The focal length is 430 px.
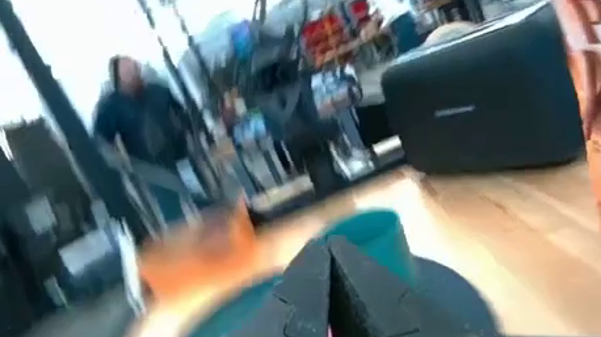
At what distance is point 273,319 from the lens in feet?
0.206

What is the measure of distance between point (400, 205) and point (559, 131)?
21.0 centimetres

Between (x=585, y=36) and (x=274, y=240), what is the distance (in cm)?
49.8

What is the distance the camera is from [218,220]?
739 mm

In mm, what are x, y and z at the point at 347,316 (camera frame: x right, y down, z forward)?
(9, 29, 84)

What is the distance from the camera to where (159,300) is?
66.7cm

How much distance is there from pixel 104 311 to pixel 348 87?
57.0 cm

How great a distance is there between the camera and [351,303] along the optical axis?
0.262ft

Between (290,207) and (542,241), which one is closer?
(542,241)

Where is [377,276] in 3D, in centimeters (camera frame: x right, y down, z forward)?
(1.4, 2.0, 8.0)

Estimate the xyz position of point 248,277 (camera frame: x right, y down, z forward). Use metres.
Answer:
(-0.075, 0.157, 0.605)

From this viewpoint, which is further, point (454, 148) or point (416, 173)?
point (416, 173)

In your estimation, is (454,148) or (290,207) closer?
(454,148)

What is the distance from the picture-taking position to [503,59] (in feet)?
1.615

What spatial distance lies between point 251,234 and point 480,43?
0.445 meters

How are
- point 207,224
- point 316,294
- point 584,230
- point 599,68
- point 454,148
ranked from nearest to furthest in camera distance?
1. point 316,294
2. point 599,68
3. point 584,230
4. point 454,148
5. point 207,224

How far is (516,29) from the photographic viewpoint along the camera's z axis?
1.577ft

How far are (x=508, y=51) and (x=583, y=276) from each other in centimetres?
25.9

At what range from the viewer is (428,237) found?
491 mm

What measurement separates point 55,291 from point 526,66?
94.7 centimetres

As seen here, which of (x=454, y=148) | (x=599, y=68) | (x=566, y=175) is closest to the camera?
(x=599, y=68)

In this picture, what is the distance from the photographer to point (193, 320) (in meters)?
0.554

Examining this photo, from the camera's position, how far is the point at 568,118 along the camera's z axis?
0.496 metres
